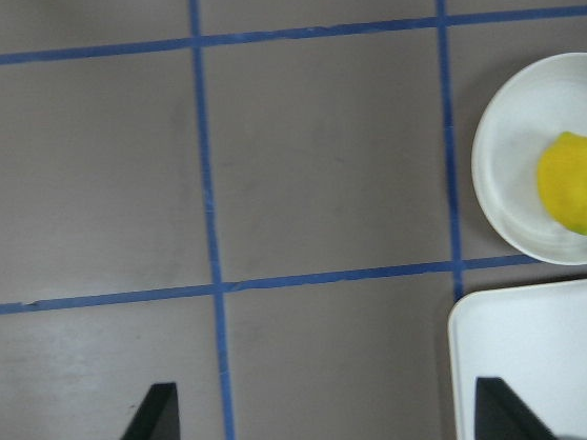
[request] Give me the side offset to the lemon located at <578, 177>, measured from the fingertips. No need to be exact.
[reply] Right by 243 millimeters
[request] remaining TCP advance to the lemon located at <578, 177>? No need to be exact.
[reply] 278 millimeters
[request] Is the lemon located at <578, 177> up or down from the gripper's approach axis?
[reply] Up
